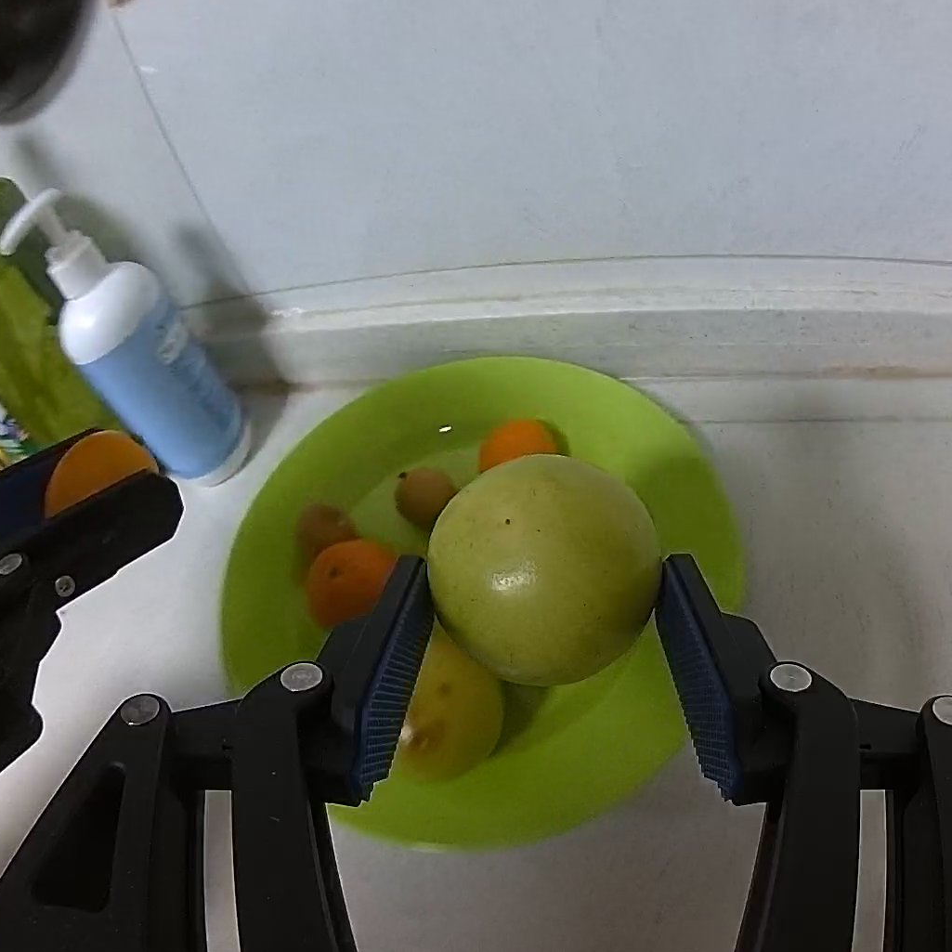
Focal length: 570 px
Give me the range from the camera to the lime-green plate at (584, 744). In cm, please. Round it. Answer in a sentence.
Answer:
The lime-green plate at (584, 744) sits 17 cm from the camera.
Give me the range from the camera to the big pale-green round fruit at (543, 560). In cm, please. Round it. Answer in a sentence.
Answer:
The big pale-green round fruit at (543, 560) sits 10 cm from the camera.
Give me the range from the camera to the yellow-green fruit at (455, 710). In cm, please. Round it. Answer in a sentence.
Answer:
The yellow-green fruit at (455, 710) sits 15 cm from the camera.
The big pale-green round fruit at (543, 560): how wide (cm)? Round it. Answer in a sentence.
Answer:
The big pale-green round fruit at (543, 560) measures 4 cm across.
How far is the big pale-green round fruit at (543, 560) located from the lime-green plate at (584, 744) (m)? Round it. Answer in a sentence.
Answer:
The big pale-green round fruit at (543, 560) and the lime-green plate at (584, 744) sit about 0.11 m from each other.
